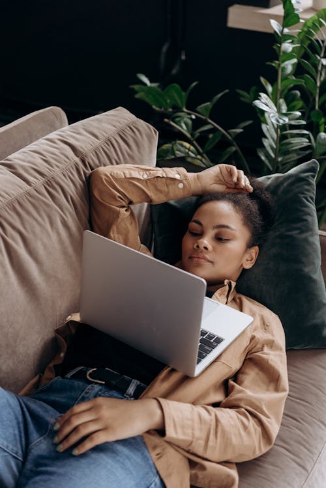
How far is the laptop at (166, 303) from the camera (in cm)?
118.8
